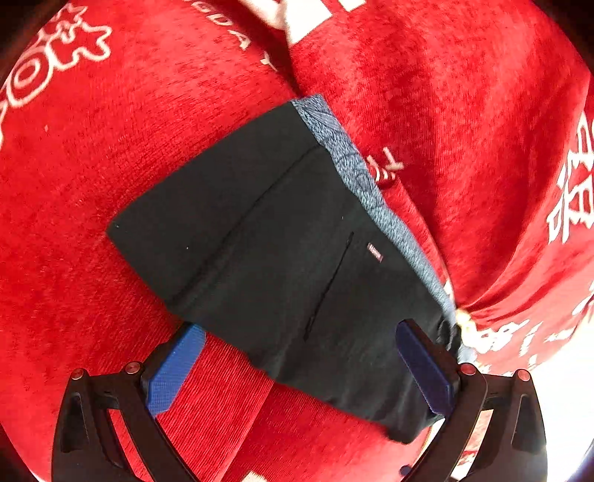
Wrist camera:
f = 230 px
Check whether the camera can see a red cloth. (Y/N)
Y
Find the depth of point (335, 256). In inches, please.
8.4 inches
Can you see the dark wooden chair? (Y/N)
N
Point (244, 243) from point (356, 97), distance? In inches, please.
7.1 inches
